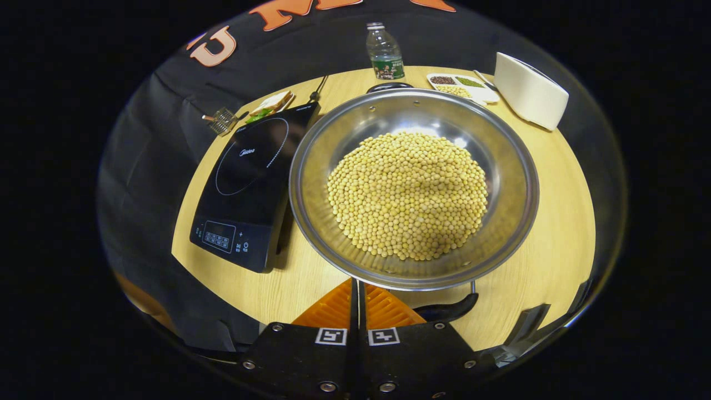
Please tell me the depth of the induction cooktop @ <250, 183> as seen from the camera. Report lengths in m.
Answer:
approximately 0.204 meters
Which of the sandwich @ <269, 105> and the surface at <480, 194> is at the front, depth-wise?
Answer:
the surface at <480, 194>
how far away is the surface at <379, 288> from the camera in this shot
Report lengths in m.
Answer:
approximately 0.115 meters
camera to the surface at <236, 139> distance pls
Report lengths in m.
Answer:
approximately 0.276 meters
